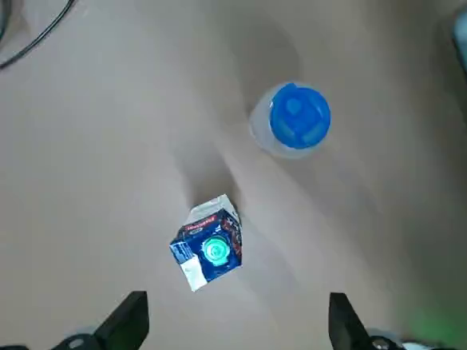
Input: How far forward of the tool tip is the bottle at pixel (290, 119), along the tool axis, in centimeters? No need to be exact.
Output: about 17 cm
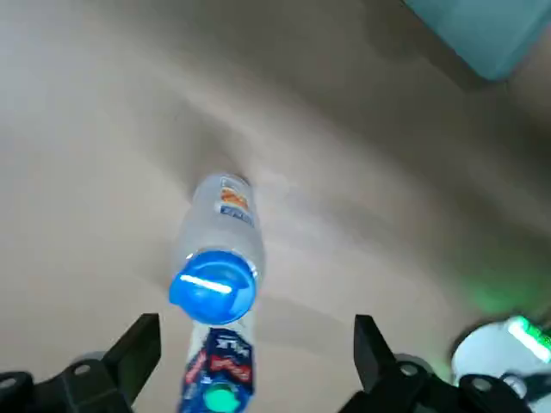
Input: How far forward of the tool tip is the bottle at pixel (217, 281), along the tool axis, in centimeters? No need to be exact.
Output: about 10 cm
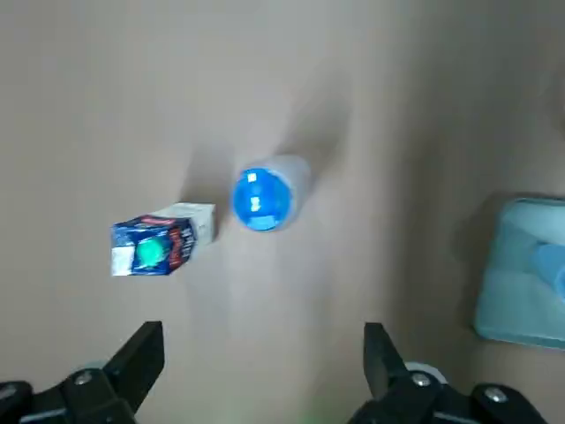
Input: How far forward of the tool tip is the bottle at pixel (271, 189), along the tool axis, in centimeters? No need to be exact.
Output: about 21 cm
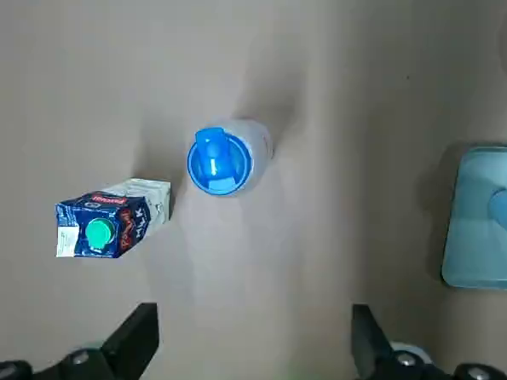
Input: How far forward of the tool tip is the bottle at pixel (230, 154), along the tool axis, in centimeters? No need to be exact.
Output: about 17 cm
